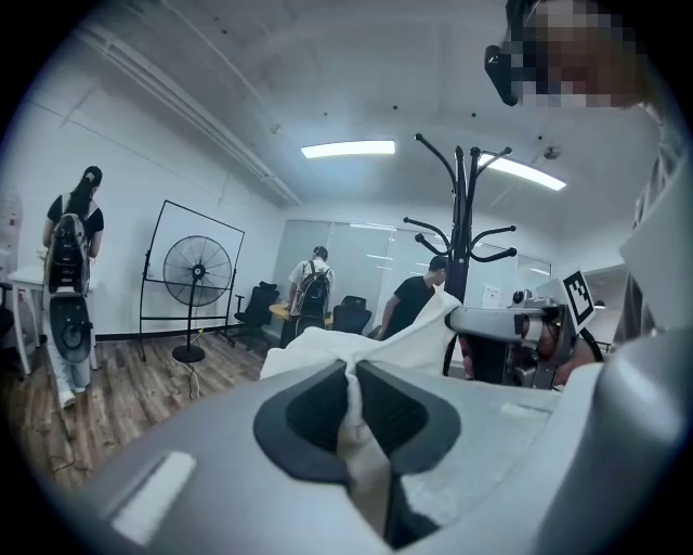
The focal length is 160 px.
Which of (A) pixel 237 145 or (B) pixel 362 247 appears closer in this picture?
(A) pixel 237 145

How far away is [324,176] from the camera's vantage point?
2.906 metres

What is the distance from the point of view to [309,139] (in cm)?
220.0

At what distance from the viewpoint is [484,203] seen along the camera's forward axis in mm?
2114

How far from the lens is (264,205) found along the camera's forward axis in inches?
109.29

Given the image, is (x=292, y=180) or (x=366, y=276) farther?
(x=292, y=180)

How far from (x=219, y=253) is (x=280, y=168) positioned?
2.119m

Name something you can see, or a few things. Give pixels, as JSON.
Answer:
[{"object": "cloth", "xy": [349, 403]}]

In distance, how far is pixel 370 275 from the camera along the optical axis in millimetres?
2578

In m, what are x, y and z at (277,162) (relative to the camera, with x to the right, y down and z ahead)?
(-1.335, -2.206, 2.540)

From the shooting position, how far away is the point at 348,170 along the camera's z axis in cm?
272.2

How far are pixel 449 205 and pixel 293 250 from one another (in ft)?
9.517

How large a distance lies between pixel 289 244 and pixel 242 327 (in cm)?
186.2

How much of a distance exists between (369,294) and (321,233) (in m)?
1.408

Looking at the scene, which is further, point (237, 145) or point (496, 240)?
point (496, 240)

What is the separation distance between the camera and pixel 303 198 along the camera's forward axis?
308.7 cm

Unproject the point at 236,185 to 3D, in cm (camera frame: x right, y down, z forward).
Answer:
(-185.1, -154.3, 216.6)

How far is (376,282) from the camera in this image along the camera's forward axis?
2.544 meters
